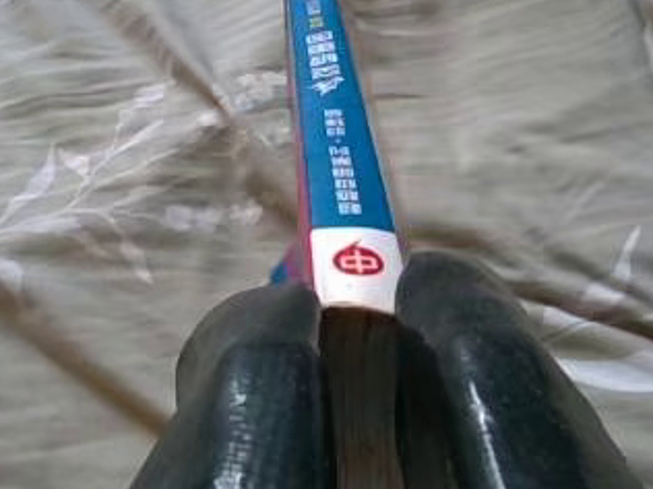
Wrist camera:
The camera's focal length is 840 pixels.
Determine whether the spot at <73, 475> or the spot at <29, 236> is closer to the camera.
spot at <73, 475>
I'm wondering how far the spot at <106, 298> is from the spot at <156, 36>. Answer in inches. Leave out the unit.
6.4
Could you check which is nearer to the camera, the spot at <156, 36> or the spot at <106, 298>?
spot at <106, 298>
Estimate the true distance between the spot at <631, 44> and the spot at <29, 236>. Answer in inches. Leave out the unit.
12.0
Please tell me the depth of the spot at <631, 44> as seen from the camera. Answer in inches. Leave out the unit.
15.7
The spot at <304, 166> vs the spot at <546, 407>: is the first one nearer the camera? Answer yes or no.
no
